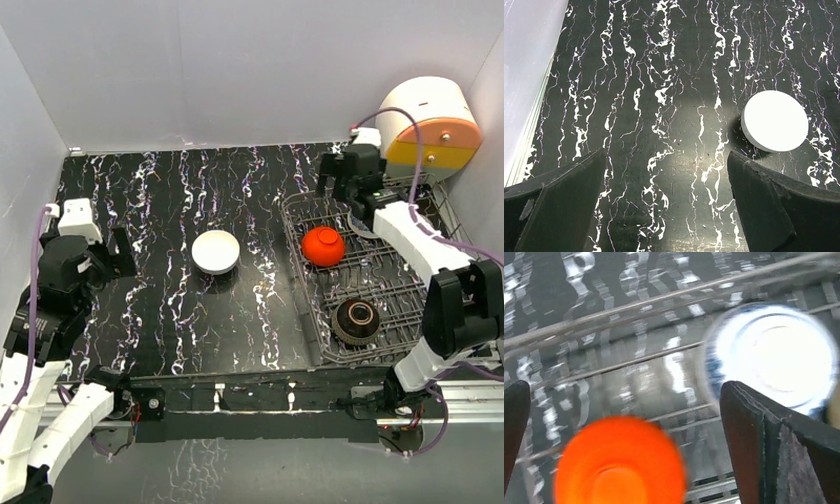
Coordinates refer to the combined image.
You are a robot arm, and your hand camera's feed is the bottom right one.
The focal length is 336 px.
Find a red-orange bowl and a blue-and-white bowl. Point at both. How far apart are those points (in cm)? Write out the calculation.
Red-orange bowl: pixel (619, 481), depth: about 23.9 cm
Blue-and-white bowl: pixel (771, 359), depth: about 24.7 cm
Difference across the image: about 14.2 cm
Depth difference = 24.7 - 23.9 = 0.8 cm
Straight-line distance = sqrt(difference across the image^2 + depth difference^2) = sqrt(14.2^2 + 0.8^2) = 14.2 cm
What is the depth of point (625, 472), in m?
0.240
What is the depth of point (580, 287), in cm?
33.6
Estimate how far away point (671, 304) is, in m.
0.326
